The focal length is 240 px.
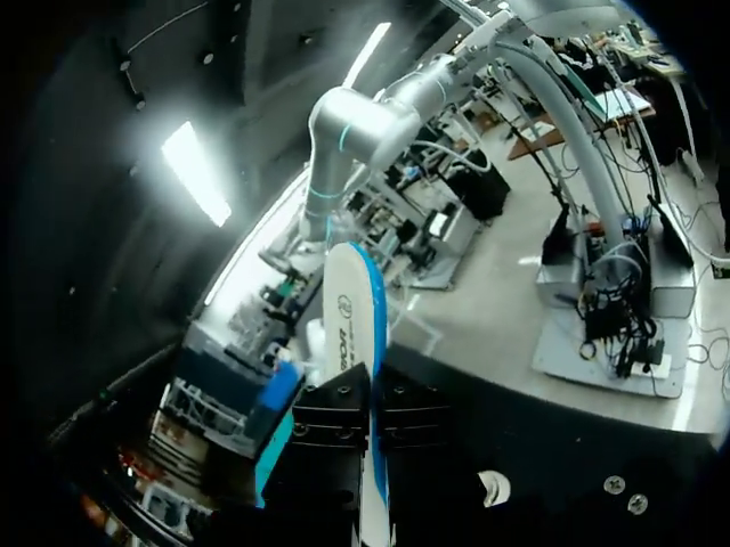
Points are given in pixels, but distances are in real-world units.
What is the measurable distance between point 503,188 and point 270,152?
355.2cm

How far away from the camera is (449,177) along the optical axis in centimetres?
190.4

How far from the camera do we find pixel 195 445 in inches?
88.42

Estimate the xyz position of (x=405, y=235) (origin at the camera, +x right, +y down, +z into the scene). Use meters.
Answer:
(0.351, -0.466, 2.459)

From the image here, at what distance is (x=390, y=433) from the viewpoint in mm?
69

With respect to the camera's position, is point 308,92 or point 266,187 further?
point 266,187

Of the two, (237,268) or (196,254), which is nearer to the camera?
(196,254)

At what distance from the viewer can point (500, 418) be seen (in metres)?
0.321

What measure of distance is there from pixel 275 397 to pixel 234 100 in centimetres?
287.9

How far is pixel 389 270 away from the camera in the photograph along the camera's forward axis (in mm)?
3146

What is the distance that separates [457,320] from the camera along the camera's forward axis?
1609mm

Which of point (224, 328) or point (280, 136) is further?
point (224, 328)

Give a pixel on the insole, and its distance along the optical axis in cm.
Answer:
(348, 331), 12.3 cm

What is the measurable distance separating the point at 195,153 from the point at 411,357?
206.2cm

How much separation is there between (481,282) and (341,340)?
172.2 cm

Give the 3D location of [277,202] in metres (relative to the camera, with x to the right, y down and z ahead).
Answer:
(-1.853, -1.540, 4.337)

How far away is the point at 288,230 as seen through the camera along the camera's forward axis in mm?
1363

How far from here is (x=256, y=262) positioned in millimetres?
4585
